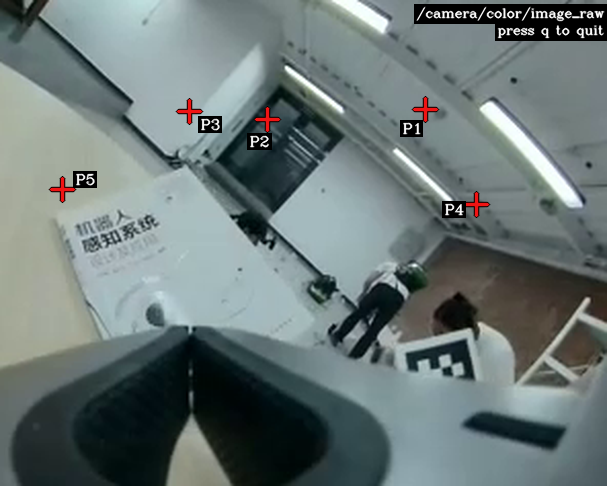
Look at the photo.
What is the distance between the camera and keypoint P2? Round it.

5.1 m

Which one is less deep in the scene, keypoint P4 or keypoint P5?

keypoint P5

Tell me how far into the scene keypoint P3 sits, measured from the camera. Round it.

4.0 m

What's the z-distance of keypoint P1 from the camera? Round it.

3.8 m

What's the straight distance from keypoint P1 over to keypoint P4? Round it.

2.2 m

